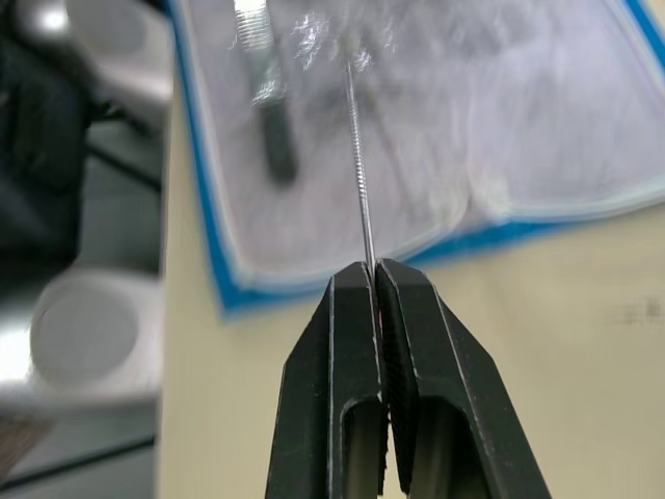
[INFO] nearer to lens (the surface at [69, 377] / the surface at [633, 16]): The surface at [633, 16]
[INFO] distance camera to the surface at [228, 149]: 144mm
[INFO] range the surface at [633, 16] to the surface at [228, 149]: 167mm
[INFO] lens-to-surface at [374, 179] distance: 142mm
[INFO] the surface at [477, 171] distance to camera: 143mm
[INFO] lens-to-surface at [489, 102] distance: 150mm
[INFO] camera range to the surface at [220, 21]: 159mm
